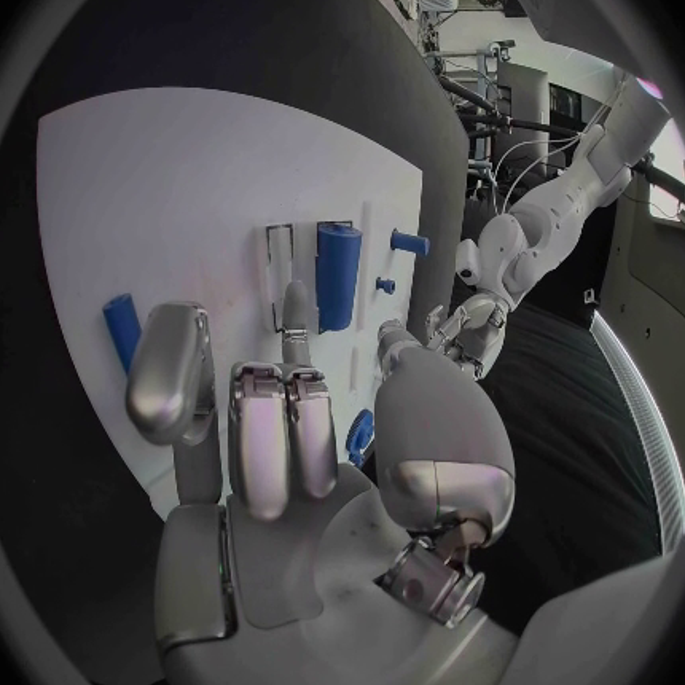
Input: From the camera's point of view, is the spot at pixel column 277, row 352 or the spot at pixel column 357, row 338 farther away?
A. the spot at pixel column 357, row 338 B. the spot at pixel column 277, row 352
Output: A
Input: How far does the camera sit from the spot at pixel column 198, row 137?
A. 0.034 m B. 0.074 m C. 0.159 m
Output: B
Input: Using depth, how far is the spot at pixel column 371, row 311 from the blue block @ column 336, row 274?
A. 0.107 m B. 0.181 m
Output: A
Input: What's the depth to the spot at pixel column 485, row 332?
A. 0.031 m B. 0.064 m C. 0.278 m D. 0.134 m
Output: C
